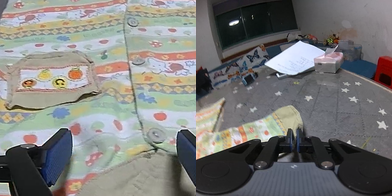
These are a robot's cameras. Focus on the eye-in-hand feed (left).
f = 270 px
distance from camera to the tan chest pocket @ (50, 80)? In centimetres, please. Approximately 24.7 cm.
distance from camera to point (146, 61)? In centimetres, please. Approximately 25.7 cm.
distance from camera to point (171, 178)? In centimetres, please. Approximately 15.9 cm.
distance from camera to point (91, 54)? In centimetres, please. Approximately 27.6 cm.
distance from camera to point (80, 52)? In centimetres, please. Approximately 27.2 cm.
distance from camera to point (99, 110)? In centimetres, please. Approximately 19.7 cm.
